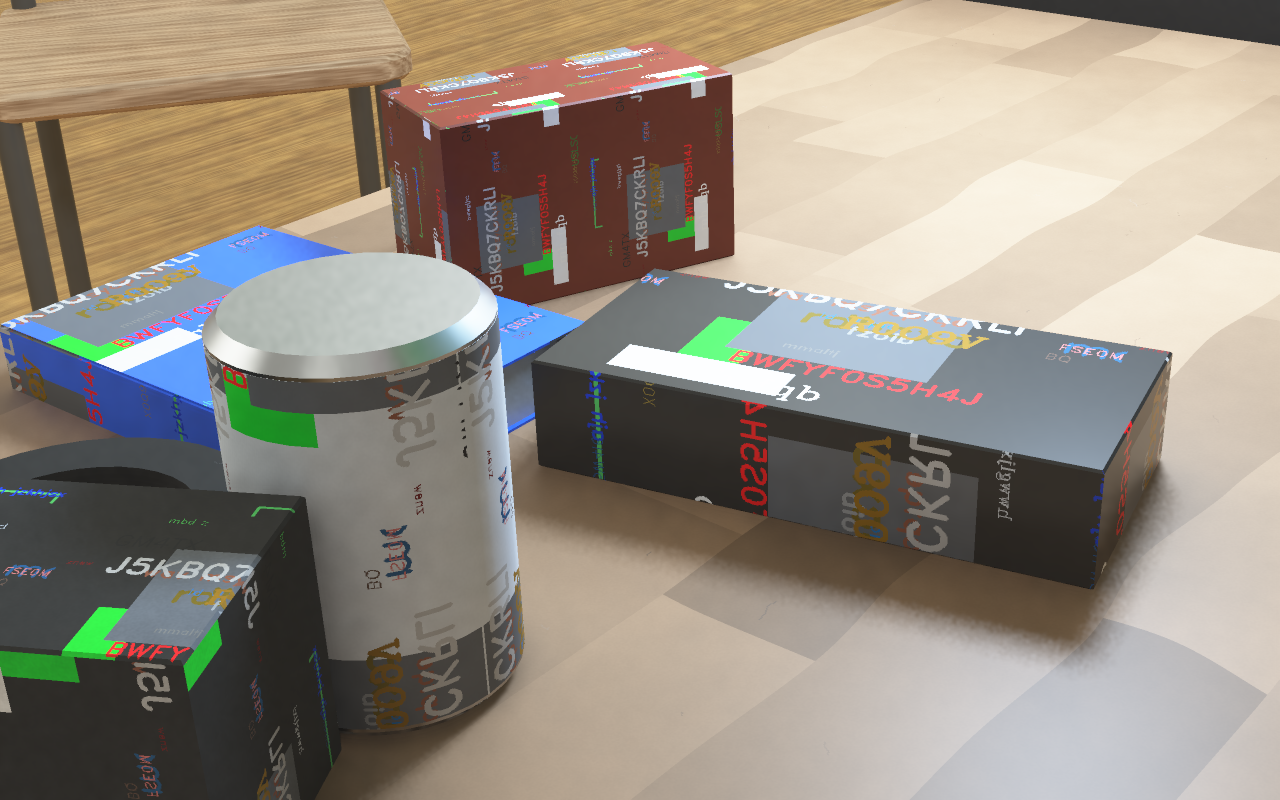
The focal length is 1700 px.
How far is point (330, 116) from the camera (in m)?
3.158
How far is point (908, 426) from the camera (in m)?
0.506
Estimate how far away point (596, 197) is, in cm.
69.6
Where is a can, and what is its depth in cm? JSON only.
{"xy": [382, 470], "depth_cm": 40.8}
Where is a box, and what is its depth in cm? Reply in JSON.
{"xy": [861, 420], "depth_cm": 51.1}
